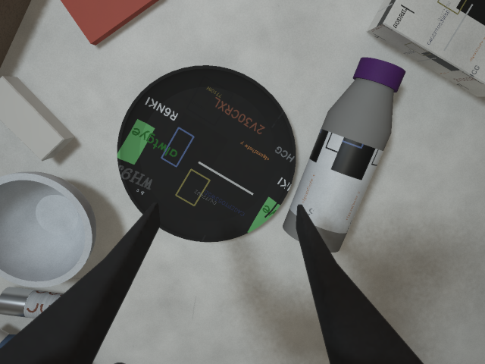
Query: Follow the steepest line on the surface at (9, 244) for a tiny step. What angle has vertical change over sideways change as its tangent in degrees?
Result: 63 deg.
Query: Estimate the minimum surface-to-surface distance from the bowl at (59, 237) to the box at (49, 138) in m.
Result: 0.01 metres.
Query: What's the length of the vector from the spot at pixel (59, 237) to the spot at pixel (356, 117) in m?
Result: 0.24 metres.
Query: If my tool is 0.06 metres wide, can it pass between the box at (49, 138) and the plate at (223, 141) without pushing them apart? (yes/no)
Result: No.
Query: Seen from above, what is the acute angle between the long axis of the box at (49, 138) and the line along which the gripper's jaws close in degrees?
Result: 49 deg.
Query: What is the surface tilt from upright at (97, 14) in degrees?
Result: 90 deg.
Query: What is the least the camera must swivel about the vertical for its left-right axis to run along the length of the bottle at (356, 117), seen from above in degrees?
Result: 71 deg.
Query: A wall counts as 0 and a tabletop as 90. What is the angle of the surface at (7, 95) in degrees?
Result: 90 deg.
